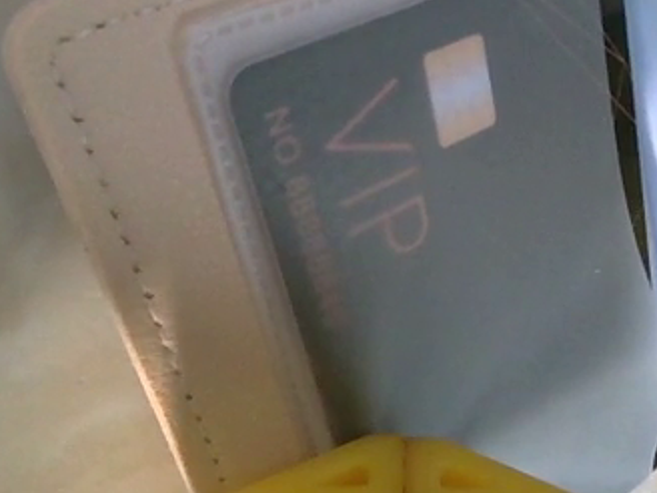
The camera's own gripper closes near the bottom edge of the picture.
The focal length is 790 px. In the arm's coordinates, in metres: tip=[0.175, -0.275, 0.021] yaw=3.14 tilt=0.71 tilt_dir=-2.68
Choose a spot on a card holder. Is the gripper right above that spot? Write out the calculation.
Card holder: at (123, 65)
Spot straight below the gripper: (364, 451)
Error right in the image: about -0.030 m
Error up in the image: about 0.049 m
Image right, in the arm's axes = (cos(yaw), sin(yaw)) = (cos(3.14), sin(3.14)) = (-1.000, 0.002)
Image up, in the arm's axes = (-sin(yaw), cos(yaw)) = (-0.002, -1.000)
Move = error right * image right + error up * image up = -0.030 * (-1.000, 0.002) + 0.049 * (-0.002, -1.000) = (0.030, -0.049) m
New position = tip + move = (0.175, -0.275) + (0.030, -0.049) = (0.205, -0.324) m
Distance to move = sqrt(0.030^2 + (-0.049)^2) = 0.057 m
Lined up (within 0.02 m)? 0.057 >= 0.02, so no
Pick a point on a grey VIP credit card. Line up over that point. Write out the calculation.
Grey VIP credit card: at (439, 149)
Spot straight below the gripper: (364, 451)
Error right in the image: about 0.004 m
Error up in the image: about 0.039 m
Image right, in the arm's axes = (cos(yaw), sin(yaw)) = (cos(3.14), sin(3.14)) = (-1.000, 0.002)
Image up, in the arm's axes = (-sin(yaw), cos(yaw)) = (-0.002, -1.000)
Move = error right * image right + error up * image up = 0.004 * (-1.000, 0.002) + 0.039 * (-0.002, -1.000) = (-0.004, -0.039) m
New position = tip + move = (0.175, -0.275) + (-0.004, -0.039) = (0.171, -0.314) m
Distance to move = sqrt((-0.004)^2 + (-0.039)^2) = 0.039 m
Lined up already (within 0.02 m)? 0.039 >= 0.02, so no
